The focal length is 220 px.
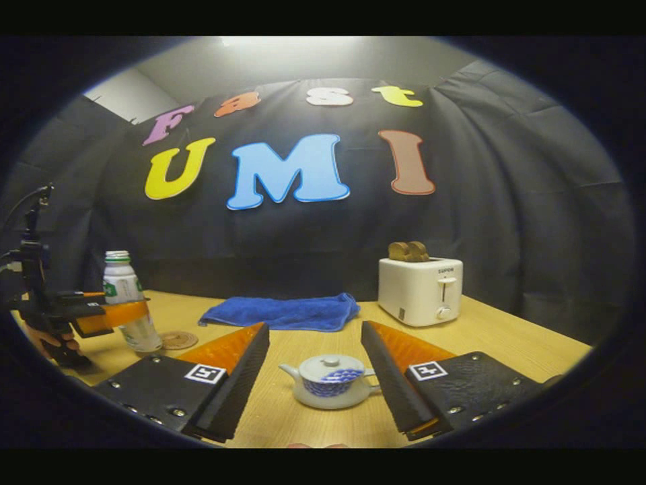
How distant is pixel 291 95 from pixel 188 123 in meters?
0.473

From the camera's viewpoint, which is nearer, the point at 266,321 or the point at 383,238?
the point at 266,321

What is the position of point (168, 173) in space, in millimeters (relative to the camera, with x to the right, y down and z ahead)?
(-602, -322, 636)

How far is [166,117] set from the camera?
659mm

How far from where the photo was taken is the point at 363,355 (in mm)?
293

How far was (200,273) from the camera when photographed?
630 millimetres

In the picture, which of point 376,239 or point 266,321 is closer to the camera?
point 266,321

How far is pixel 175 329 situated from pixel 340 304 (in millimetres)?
397

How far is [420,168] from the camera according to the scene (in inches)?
23.16

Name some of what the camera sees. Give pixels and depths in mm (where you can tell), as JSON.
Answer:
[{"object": "blue cloth", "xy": [282, 312], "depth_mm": 450}, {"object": "wooden table", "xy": [494, 347]}, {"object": "round coaster", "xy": [178, 339], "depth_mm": 302}, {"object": "water bottle", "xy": [123, 285]}, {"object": "white toaster", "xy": [420, 289], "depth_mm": 363}]

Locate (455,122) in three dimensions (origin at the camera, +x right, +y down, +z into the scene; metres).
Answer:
(0.510, -0.503, 0.545)

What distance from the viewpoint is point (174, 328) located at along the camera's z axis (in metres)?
0.358

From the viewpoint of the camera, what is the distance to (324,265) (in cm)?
60.9

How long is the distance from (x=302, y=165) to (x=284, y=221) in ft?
0.675

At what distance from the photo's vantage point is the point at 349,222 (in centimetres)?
59.8

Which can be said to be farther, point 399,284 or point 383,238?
point 383,238

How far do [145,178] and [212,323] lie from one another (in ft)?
2.475

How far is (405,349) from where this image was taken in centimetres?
9.6
